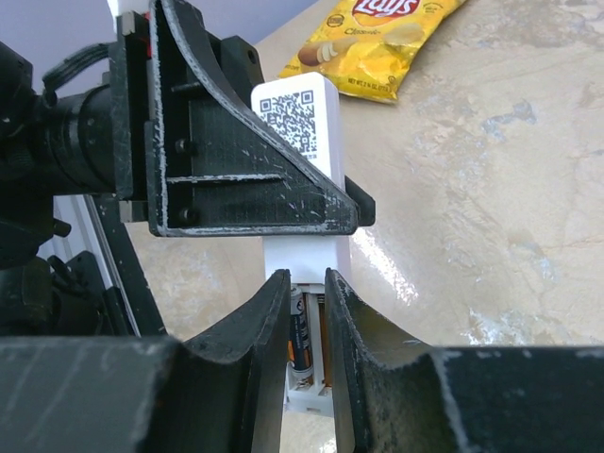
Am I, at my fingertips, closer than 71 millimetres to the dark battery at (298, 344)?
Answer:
yes
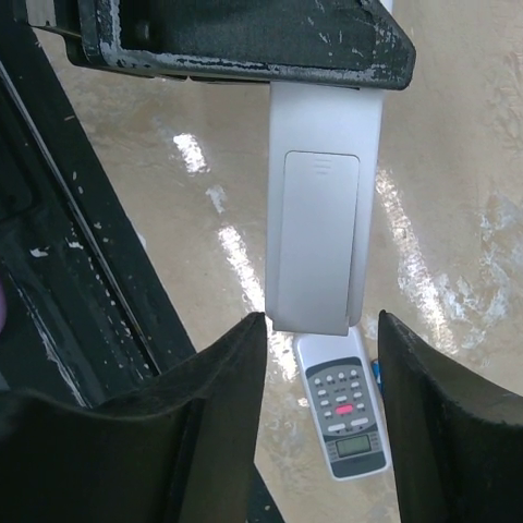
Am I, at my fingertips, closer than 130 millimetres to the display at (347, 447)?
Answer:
no
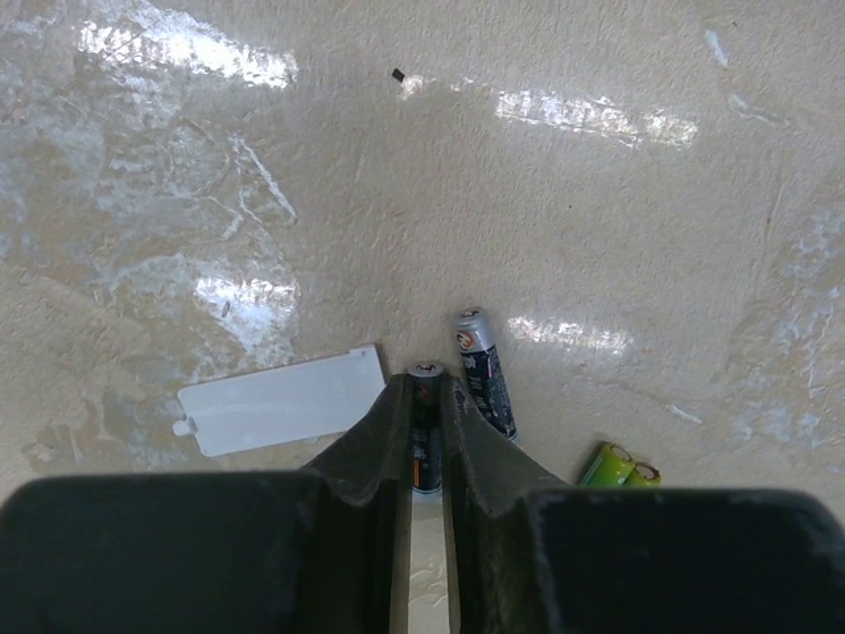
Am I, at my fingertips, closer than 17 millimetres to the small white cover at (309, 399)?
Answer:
no
